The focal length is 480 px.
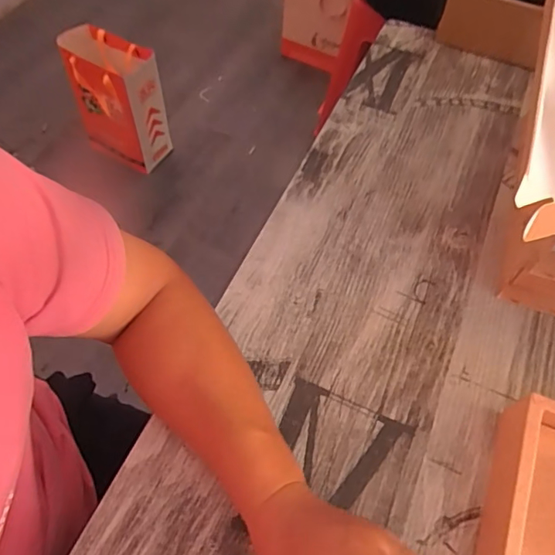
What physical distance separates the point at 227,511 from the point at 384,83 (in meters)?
0.583

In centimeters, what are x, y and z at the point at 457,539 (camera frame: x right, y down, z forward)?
(14.4, 21.0, 38.7)

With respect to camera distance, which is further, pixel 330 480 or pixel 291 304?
pixel 291 304

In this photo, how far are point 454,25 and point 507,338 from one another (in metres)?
0.509

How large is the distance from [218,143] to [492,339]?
1.366 metres

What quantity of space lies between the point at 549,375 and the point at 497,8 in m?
0.515

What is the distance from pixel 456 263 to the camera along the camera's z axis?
0.527m

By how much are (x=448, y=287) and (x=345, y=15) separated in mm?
1512

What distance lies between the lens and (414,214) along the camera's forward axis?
1.827ft

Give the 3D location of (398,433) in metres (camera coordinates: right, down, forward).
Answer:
(0.107, 0.138, 0.428)

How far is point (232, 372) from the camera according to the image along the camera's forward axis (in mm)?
381

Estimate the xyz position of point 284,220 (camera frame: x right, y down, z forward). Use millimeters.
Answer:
(8, -65, 549)

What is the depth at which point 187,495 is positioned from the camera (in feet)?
1.300

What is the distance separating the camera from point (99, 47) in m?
1.361

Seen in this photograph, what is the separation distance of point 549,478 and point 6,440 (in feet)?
1.291

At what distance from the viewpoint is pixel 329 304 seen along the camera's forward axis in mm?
492

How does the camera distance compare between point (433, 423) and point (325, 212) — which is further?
point (325, 212)

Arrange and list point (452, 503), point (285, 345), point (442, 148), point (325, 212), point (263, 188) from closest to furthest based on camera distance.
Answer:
point (452, 503), point (285, 345), point (325, 212), point (442, 148), point (263, 188)

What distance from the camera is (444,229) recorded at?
1.800 ft

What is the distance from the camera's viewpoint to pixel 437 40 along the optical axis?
2.462ft

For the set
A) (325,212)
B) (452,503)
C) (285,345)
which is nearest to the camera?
(452,503)

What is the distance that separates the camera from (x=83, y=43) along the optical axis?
4.391 feet

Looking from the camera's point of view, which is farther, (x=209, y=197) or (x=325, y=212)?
(x=209, y=197)
